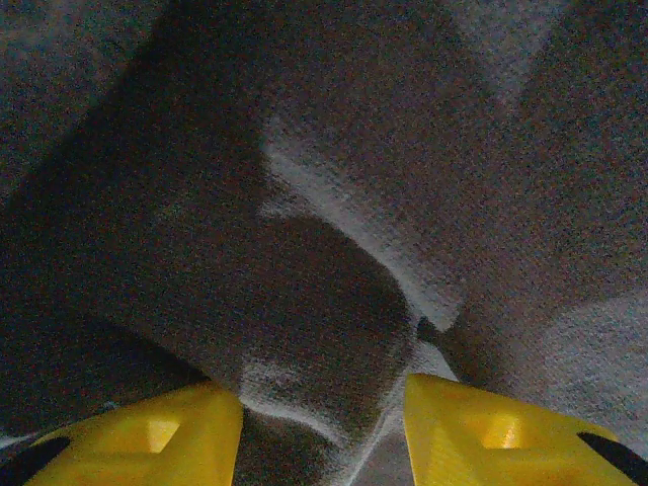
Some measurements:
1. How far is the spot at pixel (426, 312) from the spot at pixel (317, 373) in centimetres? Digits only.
2.7
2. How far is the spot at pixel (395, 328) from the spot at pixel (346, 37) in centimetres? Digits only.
5.9
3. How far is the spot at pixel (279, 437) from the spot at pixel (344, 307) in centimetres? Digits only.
3.7
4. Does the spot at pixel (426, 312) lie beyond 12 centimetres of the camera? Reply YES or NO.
NO.
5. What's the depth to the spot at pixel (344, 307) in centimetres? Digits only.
8.4
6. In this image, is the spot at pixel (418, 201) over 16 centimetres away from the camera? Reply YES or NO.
NO.
